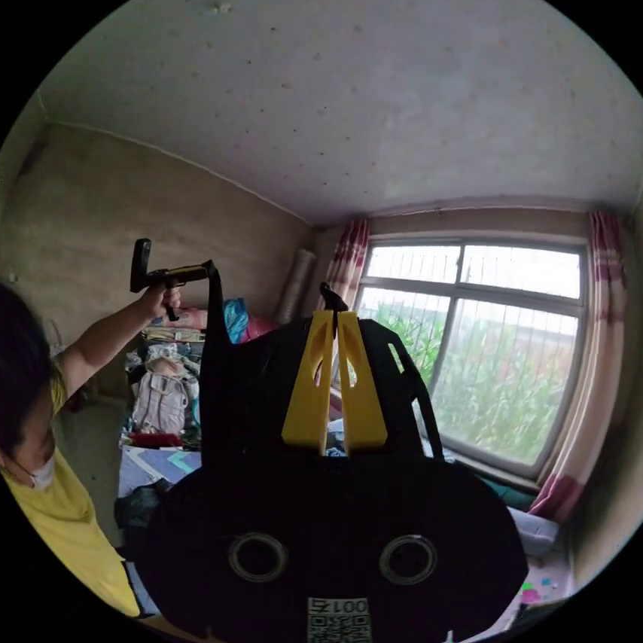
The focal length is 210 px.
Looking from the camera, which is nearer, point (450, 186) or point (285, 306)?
point (450, 186)

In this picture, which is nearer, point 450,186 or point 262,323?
point 450,186

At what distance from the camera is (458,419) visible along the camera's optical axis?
172.6 cm

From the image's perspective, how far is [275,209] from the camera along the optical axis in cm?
316.7

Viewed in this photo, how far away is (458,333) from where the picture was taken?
1.917 metres

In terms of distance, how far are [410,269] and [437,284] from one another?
42.2 centimetres

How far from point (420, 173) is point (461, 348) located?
182.0cm

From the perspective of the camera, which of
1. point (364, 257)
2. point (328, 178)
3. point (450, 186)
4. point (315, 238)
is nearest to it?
point (450, 186)

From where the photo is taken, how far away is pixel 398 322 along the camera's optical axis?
2494 mm

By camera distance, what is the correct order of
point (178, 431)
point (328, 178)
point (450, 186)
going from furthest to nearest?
1. point (328, 178)
2. point (450, 186)
3. point (178, 431)

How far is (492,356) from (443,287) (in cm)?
89.9

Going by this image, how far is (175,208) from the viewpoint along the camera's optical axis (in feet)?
7.415

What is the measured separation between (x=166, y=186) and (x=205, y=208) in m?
0.656

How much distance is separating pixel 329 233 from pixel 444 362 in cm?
268.9

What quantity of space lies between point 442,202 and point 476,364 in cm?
180.8

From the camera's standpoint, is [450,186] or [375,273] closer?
[450,186]

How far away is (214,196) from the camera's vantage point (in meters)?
2.550

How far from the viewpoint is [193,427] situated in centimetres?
142.2

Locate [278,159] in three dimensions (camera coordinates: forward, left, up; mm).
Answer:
(2026, 532, 1887)

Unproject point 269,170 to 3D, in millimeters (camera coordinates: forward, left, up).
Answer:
(2264, 697, 1929)

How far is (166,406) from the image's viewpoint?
1267mm

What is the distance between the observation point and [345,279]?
2774mm

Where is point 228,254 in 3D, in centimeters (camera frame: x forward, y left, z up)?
(281.9, 136.1, 96.4)
